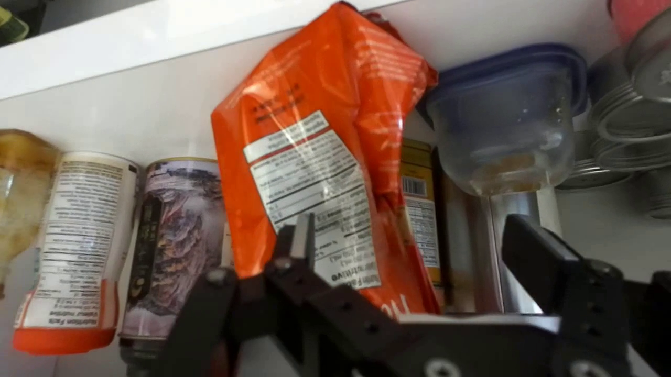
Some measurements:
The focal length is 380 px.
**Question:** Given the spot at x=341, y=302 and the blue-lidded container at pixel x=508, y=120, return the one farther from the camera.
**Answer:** blue-lidded container at pixel x=508, y=120

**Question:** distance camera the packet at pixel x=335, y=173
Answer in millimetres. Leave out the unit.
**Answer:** 158

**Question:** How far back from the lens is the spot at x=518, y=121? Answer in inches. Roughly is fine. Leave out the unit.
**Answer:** 7

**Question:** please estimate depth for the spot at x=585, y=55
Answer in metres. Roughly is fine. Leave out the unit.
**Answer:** 0.18

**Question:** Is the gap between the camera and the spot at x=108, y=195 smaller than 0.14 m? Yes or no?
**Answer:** No.

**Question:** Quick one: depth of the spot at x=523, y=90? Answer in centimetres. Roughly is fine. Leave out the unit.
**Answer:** 18

